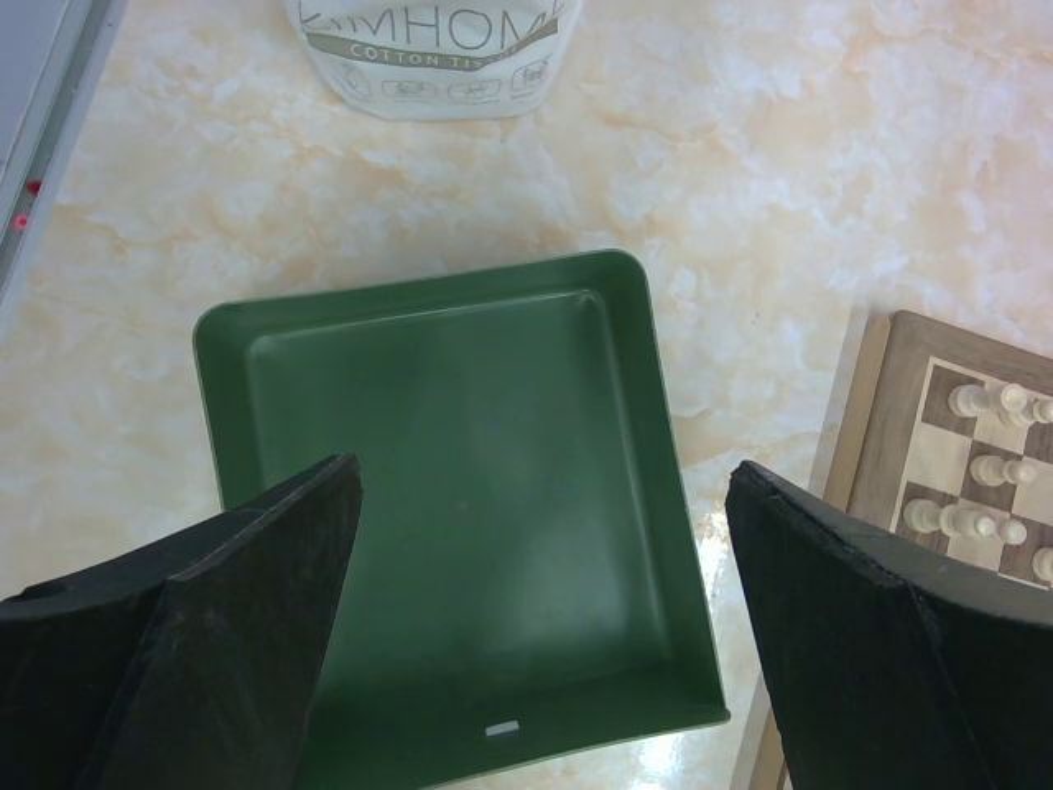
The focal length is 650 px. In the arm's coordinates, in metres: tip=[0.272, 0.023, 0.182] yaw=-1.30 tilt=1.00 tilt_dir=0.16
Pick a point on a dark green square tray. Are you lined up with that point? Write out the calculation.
Dark green square tray: at (524, 591)
Where the gripper would land, going straight down: (490, 476)
Offset right in the image ≈ 0.017 m
Offset up in the image ≈ -0.056 m
Image right, in the arm's axes = (cos(yaw), sin(yaw)) = (cos(-1.30), sin(-1.30)) = (0.267, -0.964)
Image up, in the arm's axes = (-sin(yaw), cos(yaw)) = (0.964, 0.267)
Move = offset right * image right + offset up * image up = 0.017 * (0.267, -0.964) + (-0.056) * (0.964, 0.267) = (-0.049, -0.031) m
Goal = tip + move = (0.272, 0.023) + (-0.049, -0.031) = (0.223, -0.008) m
Distance to move = sqrt((-0.049)^2 + (-0.031)^2) = 0.058 m
Lined up (within 0.02 m)? 0.058 >= 0.02, so no
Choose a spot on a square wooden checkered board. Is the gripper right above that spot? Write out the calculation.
Square wooden checkered board: at (918, 448)
Where the gripper would land, going straight down: (490, 476)
Offset right in the image ≈ 0.212 m
Offset up in the image ≈ 0.012 m
Image right, in the arm's axes = (cos(yaw), sin(yaw)) = (cos(-1.30), sin(-1.30)) = (0.267, -0.964)
Image up, in the arm's axes = (-sin(yaw), cos(yaw)) = (0.964, 0.267)
Move = offset right * image right + offset up * image up = 0.212 * (0.267, -0.964) + 0.012 * (0.964, 0.267) = (0.068, -0.201) m
Goal = tip + move = (0.272, 0.023) + (0.068, -0.201) = (0.340, -0.178) m
Distance to move = sqrt(0.068^2 + (-0.201)^2) = 0.212 m
Lined up (within 0.02 m)? 0.212 >= 0.02, so no
